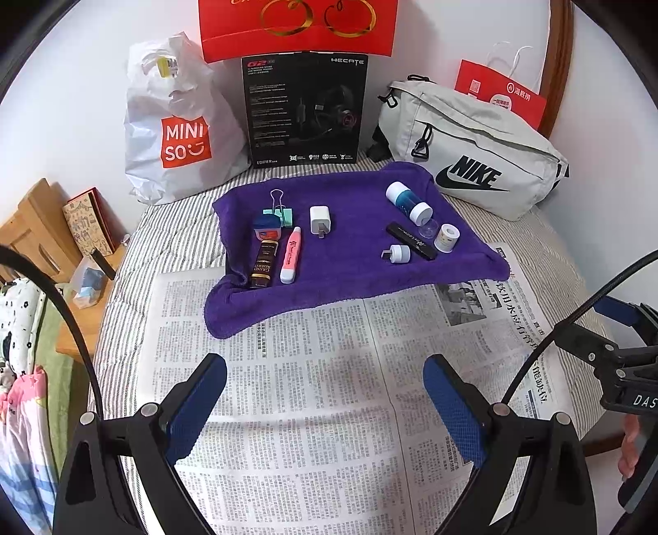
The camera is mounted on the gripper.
Query: What's the z-distance of the spot at pixel (261, 479) from the camera? Tell me briefly.
Result: Roughly 6.8 inches.
Query: What's the distance to the spot at pixel (422, 115) from the camera position? Tell me briefly.
Result: Estimated at 13.4 inches.
Query: the depth at the spot at pixel (195, 101)? Tell me briefly.
Result: About 9.7 inches.
Query: Of the spot at pixel (279, 315) and the spot at pixel (242, 171), which lies nearer to the camera? Tell me briefly.
Result: The spot at pixel (279, 315), it seems.
Query: Which object lies further away from the lens, the spot at pixel (265, 252) or the spot at pixel (395, 367)? Tell me briefly.
Result: It would be the spot at pixel (265, 252).
